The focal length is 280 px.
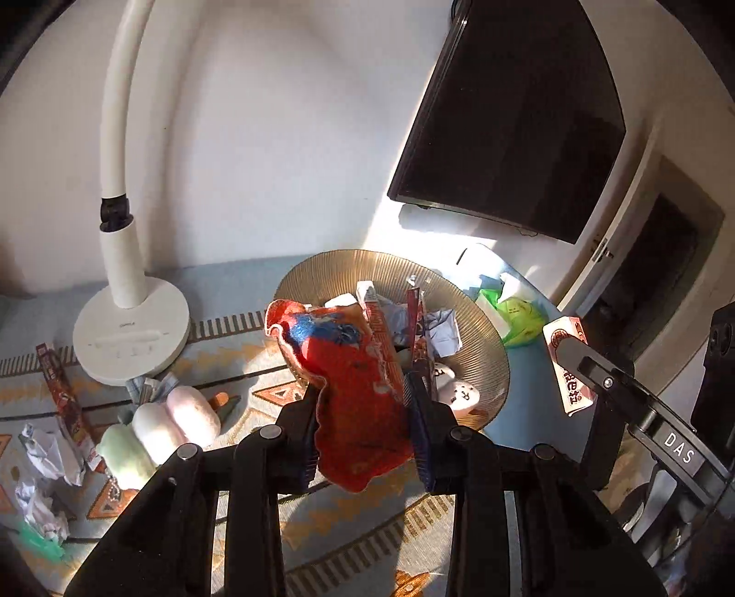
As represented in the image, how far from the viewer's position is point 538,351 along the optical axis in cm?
45.2

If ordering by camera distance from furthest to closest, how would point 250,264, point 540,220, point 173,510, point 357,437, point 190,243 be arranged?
point 540,220
point 250,264
point 190,243
point 357,437
point 173,510

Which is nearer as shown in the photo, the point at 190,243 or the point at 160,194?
the point at 160,194

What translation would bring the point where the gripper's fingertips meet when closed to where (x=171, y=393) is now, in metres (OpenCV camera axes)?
(-0.153, 0.034, 0.048)

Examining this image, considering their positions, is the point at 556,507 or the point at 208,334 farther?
the point at 208,334

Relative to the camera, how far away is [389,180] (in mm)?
418

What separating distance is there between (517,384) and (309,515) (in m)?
0.336

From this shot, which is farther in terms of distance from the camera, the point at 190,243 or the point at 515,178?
the point at 515,178

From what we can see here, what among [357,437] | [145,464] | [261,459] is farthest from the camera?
[145,464]

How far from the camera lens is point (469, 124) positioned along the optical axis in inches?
11.07

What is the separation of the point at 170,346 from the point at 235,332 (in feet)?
0.256

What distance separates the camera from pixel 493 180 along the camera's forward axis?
1.225 feet

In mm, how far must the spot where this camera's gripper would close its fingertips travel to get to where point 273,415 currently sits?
148

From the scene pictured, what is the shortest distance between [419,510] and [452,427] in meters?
0.186

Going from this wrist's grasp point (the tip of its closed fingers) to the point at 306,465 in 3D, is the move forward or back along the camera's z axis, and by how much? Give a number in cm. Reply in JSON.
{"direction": "back", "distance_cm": 6.1}

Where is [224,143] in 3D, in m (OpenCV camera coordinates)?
(-0.161, -0.188, 0.257)

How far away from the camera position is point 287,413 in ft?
0.294

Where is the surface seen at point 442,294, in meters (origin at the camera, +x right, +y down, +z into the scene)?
(0.108, -0.017, 0.381)

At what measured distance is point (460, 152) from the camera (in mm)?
308

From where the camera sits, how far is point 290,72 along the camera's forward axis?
231 millimetres

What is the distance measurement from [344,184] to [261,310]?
8.45 inches

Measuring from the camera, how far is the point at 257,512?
4.7 cm

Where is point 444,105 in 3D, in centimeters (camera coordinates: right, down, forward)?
(9.0, -22.6, 24.9)

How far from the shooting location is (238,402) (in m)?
0.232

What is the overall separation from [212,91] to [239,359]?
29.5cm

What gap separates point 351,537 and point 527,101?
22.20 inches

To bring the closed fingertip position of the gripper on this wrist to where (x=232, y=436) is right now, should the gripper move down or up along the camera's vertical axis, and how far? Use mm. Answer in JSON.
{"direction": "down", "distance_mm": 76}
